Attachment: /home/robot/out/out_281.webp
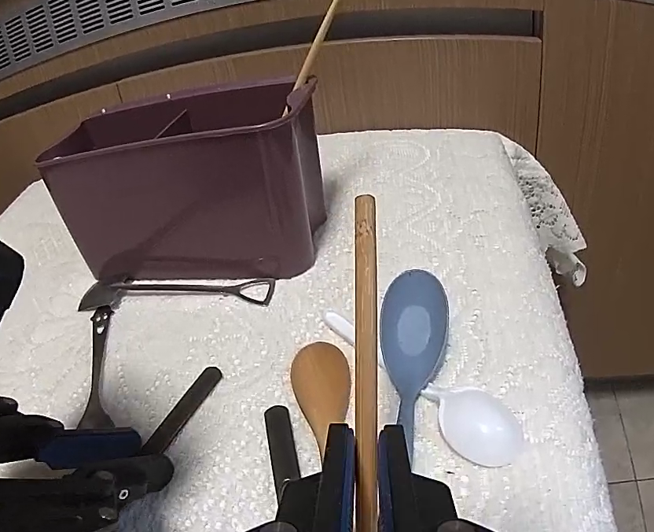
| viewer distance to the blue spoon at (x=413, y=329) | 9.3 in |
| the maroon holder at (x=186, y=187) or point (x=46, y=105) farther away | point (x=46, y=105) |
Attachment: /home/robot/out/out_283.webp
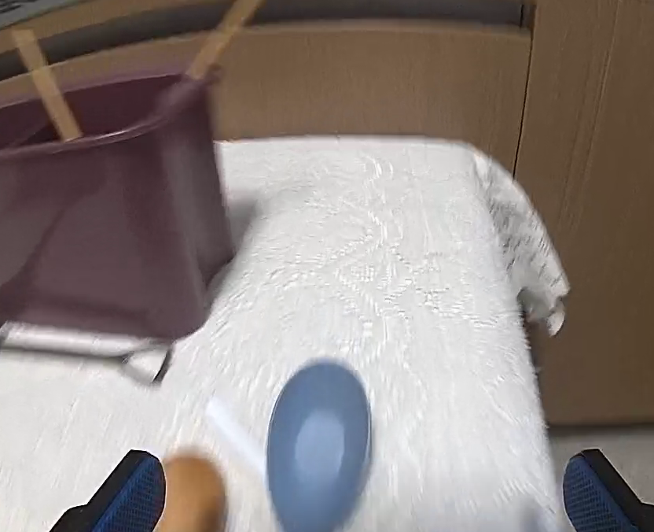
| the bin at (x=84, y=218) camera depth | 7.0 in |
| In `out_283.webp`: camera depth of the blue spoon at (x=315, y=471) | 5.9 in |
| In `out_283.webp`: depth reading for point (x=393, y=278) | 9.6 in |
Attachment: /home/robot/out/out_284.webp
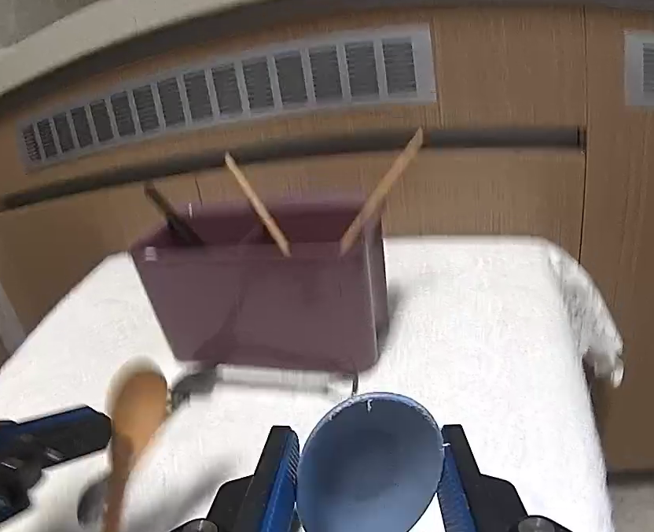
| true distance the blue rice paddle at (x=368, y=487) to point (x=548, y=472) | 7.0 in |
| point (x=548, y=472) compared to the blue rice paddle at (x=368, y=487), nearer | the blue rice paddle at (x=368, y=487) |
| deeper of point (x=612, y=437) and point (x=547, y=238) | point (x=612, y=437) |
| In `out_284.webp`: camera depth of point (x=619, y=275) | 19.1 in |
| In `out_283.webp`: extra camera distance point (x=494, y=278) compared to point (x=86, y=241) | 2.2 in |
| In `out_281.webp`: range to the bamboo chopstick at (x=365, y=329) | 5.6 in |
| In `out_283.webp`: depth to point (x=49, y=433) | 7.1 in |
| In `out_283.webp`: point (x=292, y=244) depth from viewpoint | 10.7 in |
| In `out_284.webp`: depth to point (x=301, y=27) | 17.8 in |
